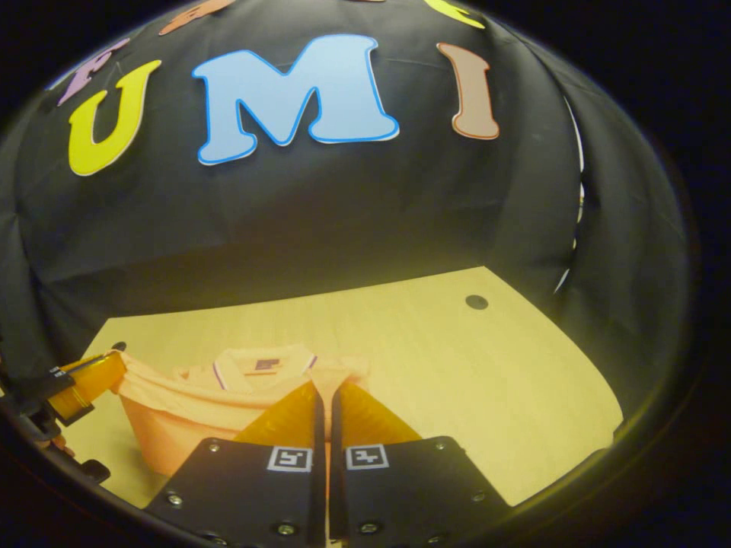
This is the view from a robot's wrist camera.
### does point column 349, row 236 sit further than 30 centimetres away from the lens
Yep.

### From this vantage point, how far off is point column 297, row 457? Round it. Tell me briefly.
Looks like 6 centimetres.

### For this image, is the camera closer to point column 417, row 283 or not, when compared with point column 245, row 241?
Nope.

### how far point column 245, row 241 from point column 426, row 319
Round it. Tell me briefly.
39 centimetres or so.

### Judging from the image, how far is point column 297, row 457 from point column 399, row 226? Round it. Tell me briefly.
My estimate is 48 centimetres.

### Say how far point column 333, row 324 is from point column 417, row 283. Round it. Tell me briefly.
They're about 25 centimetres apart.

